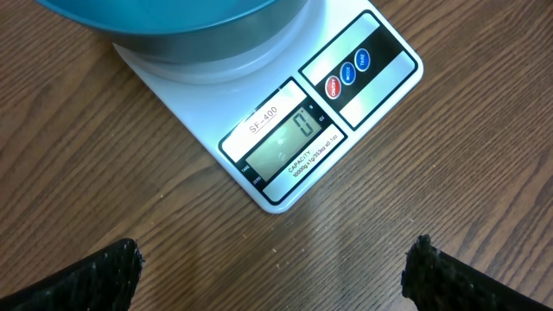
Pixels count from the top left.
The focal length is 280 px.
gap fingertips the display at (300,128) (cm) = 10
end-effector offset to the white scale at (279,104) (cm; use signs: + is right and up and forward) = (0, 2, 11)
